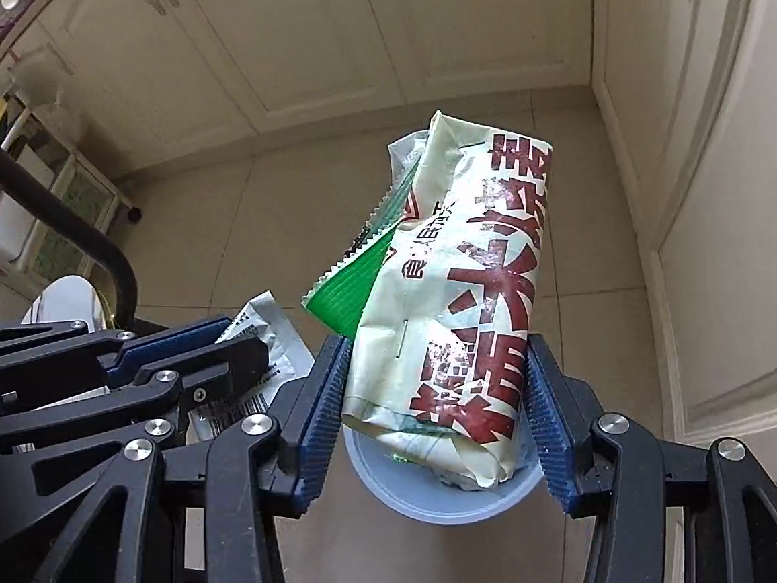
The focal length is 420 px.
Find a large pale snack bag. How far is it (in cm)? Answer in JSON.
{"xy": [436, 373], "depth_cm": 10.9}
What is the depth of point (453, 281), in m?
0.12
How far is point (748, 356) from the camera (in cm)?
27.8
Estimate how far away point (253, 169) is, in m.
1.05
